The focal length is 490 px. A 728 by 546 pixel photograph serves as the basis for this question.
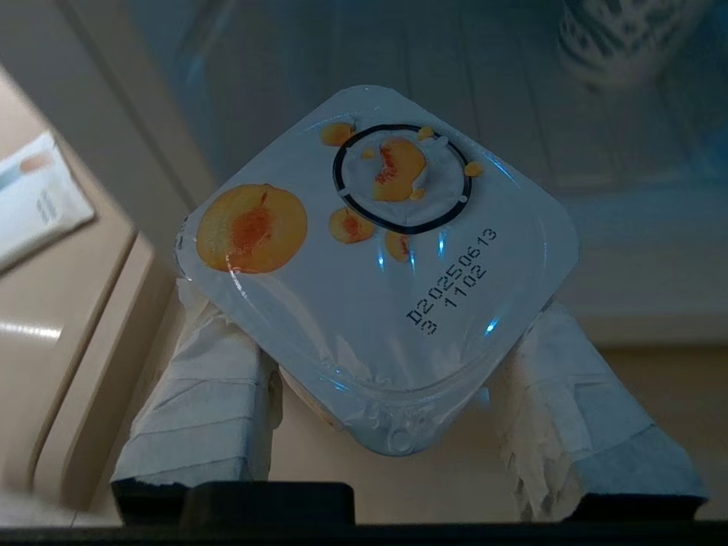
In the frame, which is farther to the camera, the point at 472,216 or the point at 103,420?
the point at 103,420

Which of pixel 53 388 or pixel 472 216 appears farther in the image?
pixel 53 388

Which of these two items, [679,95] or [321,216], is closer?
[321,216]

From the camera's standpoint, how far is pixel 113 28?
0.095 m

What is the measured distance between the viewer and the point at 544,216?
0.104 m

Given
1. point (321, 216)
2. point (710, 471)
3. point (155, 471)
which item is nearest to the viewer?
point (155, 471)

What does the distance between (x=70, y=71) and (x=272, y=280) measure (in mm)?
61

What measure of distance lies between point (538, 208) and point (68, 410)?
0.730 ft

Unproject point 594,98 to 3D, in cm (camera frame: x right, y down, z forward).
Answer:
(10.7, -8.1, 23.6)

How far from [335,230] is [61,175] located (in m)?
0.309

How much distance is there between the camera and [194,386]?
0.083 metres

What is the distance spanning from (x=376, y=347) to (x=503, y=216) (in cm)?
3.8

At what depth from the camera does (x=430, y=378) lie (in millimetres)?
89

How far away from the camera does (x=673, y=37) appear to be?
0.724 ft

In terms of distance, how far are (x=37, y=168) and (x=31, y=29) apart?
0.294 metres

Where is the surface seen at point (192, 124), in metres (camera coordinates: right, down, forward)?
(-0.044, -0.038, 0.124)

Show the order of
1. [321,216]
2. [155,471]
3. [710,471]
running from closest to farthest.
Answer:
[155,471]
[321,216]
[710,471]

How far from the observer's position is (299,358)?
8.8cm

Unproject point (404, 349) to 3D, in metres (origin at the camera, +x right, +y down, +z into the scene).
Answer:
(0.007, 0.014, 0.091)

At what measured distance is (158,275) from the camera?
0.262 m

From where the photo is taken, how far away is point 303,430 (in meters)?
0.232

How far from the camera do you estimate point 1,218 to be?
31.0 cm

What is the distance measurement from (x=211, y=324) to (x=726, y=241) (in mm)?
202
